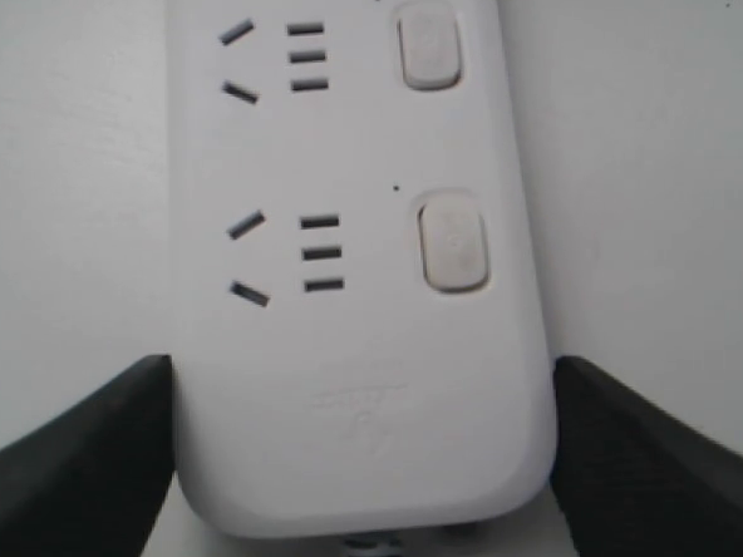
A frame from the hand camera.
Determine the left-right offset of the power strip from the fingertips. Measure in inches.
Estimate: 0.1 inches left.
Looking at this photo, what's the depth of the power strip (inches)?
The depth is 4.3 inches.
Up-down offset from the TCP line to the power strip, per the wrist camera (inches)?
That's 1.0 inches up, gripper frame.
